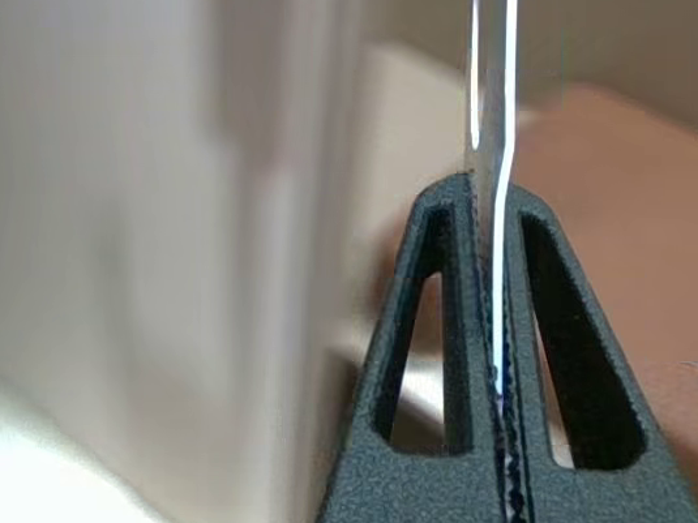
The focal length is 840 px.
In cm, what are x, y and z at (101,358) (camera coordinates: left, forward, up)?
(28.5, 99.1, -11.1)

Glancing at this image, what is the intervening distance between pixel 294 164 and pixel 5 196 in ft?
1.47

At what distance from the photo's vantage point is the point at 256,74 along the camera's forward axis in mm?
582

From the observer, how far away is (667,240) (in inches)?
33.22

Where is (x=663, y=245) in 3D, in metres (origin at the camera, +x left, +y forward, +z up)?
(-0.320, 0.837, 0.016)

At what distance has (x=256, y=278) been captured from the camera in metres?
0.72

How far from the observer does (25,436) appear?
47.92 inches

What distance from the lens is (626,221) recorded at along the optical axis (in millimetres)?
858

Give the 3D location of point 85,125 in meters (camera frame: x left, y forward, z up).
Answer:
(0.229, 0.747, 0.119)

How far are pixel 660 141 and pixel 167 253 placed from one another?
0.57 metres

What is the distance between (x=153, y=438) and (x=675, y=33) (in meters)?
0.79

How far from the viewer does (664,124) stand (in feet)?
3.25

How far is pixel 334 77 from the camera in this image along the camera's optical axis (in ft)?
1.80

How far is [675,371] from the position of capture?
72.6 cm

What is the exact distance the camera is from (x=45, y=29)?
0.70 m

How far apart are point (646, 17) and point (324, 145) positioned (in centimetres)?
58.1

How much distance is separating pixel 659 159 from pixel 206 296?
0.53m
